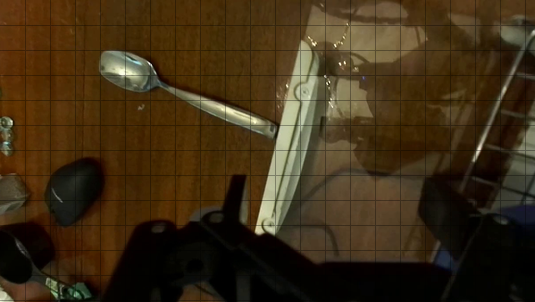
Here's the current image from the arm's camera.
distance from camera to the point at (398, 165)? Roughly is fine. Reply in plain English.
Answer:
Roughly 271 millimeters.
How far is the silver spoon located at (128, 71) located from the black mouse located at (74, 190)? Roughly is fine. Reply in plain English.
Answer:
Around 169 millimeters.
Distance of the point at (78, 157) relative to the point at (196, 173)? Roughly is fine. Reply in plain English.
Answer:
About 178 millimeters apart.
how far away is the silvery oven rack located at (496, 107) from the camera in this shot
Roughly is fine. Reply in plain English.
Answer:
Maybe 203 millimeters.
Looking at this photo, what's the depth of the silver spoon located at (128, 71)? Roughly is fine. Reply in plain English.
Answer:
The depth is 334 millimeters.
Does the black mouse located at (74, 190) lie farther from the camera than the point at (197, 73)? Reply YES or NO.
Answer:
YES
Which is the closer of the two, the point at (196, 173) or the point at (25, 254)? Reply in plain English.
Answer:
It looks like the point at (196, 173) is nearer.
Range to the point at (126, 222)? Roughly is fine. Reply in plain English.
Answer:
407 millimeters or so.
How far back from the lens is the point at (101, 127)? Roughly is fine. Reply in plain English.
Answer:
It's roughly 395 millimeters from the lens.
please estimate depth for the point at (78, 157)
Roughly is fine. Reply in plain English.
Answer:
Estimated at 419 millimeters.
